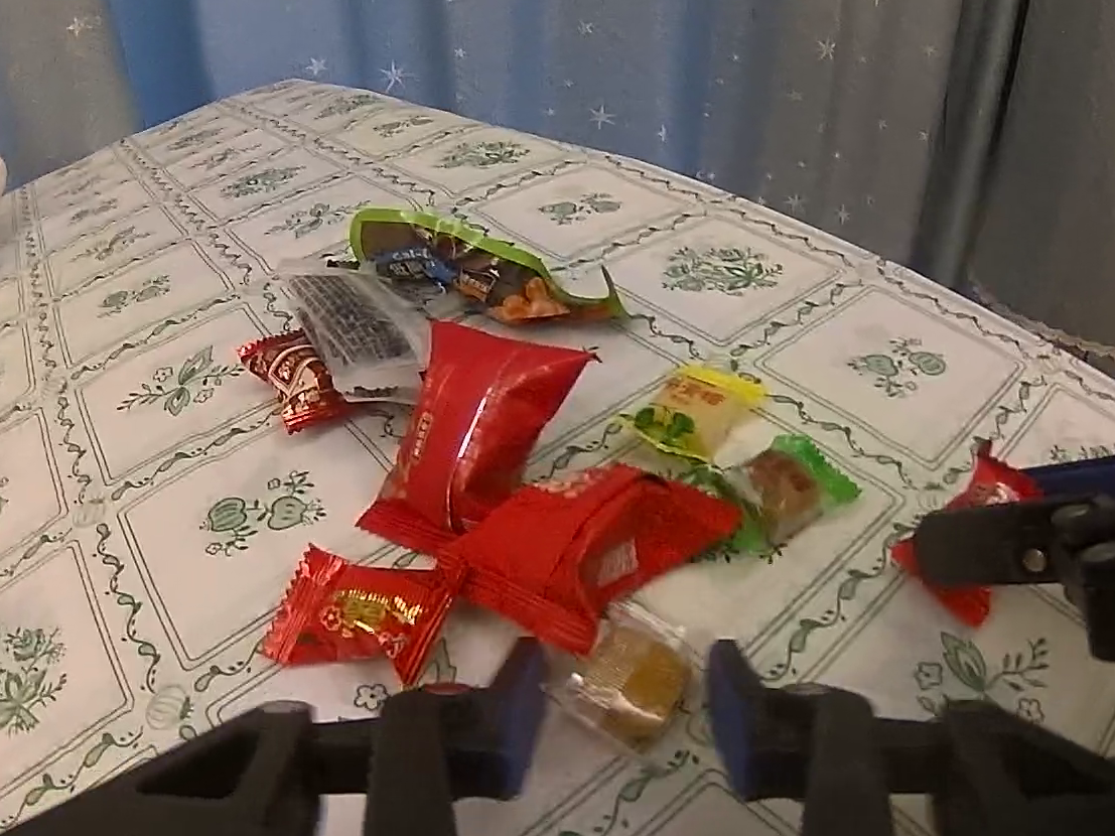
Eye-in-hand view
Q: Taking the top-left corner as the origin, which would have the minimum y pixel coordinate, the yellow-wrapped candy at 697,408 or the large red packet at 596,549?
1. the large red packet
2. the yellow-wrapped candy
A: 2
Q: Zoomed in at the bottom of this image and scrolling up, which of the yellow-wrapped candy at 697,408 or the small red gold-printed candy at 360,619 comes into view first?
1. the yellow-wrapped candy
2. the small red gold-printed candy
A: 2
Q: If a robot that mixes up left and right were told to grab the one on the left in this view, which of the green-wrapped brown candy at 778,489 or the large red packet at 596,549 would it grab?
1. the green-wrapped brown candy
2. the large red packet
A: 1
